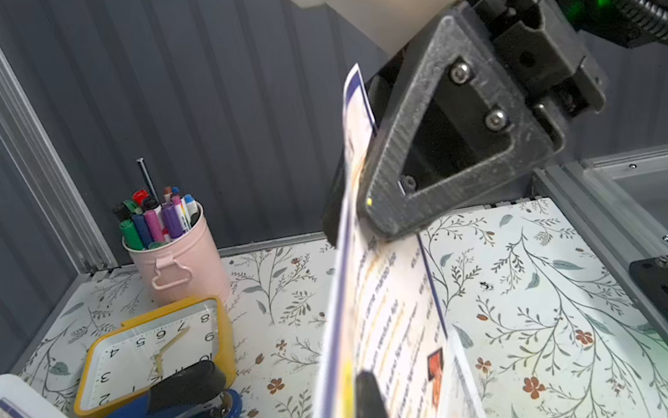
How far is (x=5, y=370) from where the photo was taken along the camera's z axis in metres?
0.561

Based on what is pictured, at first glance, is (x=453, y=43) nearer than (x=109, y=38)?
Yes

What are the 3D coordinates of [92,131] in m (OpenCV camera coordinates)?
(-0.344, -0.107, 0.600)

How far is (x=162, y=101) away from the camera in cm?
57.5

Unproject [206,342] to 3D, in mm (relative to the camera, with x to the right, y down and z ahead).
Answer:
(-135, 129, 469)

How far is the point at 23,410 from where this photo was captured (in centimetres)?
24.5

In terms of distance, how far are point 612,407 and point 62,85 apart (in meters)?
0.712

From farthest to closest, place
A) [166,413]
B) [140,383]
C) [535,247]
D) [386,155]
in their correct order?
1. [535,247]
2. [140,383]
3. [166,413]
4. [386,155]

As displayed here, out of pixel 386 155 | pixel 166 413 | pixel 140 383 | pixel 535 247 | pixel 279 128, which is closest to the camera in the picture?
pixel 386 155

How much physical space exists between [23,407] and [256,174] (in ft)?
1.385

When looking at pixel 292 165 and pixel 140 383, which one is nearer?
pixel 140 383

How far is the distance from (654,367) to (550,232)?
18.5 cm

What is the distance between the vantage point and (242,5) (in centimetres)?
50.4

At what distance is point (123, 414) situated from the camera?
16.23 inches

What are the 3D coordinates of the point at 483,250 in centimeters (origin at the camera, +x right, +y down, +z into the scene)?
(19.3, 4.7, 53.7)

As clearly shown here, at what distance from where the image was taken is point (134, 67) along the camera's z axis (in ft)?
1.802

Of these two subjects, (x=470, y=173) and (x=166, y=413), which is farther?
(x=166, y=413)

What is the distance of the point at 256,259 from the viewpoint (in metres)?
0.613

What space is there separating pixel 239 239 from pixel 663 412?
0.565 m

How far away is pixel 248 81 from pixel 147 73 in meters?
0.134

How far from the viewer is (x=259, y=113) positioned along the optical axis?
0.583 m

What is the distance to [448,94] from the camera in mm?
143

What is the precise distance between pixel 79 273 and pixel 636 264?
0.783 m
